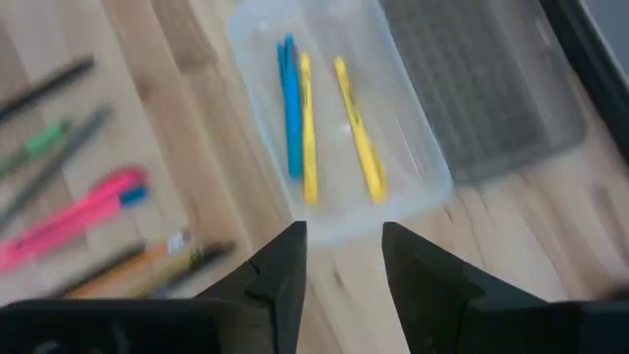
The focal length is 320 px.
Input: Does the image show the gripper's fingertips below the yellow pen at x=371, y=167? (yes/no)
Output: Yes.
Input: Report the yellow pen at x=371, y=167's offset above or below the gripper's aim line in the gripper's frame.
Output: Down 35 mm.
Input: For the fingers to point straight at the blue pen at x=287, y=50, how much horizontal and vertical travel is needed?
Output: Left 37 mm, up 63 mm.
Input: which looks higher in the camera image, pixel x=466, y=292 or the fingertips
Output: The fingertips.
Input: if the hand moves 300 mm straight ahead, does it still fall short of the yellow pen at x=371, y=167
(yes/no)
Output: No.
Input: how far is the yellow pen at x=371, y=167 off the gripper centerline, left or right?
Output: Right 39 mm.
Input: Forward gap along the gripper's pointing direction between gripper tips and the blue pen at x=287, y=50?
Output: 222 mm.
